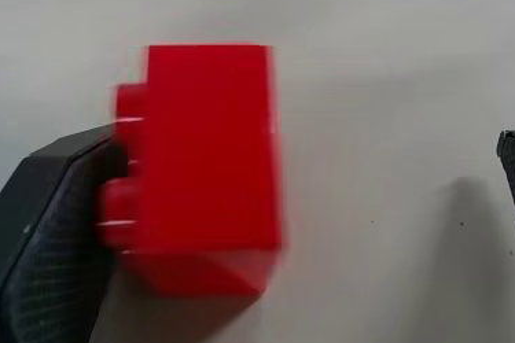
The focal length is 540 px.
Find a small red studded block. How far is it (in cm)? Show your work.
Pixel: (191, 220)
Endpoints: (129, 170), (276, 170)
Apparent size = 276 - 129 = 147 px
Actual size: about 2.1 cm
Distance = focal length * actual size / apparent size = 540 * 2.1 / 147 = 7.7 cm
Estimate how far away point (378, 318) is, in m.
0.098
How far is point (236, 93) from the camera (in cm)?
8.5
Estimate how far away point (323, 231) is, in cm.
10.4
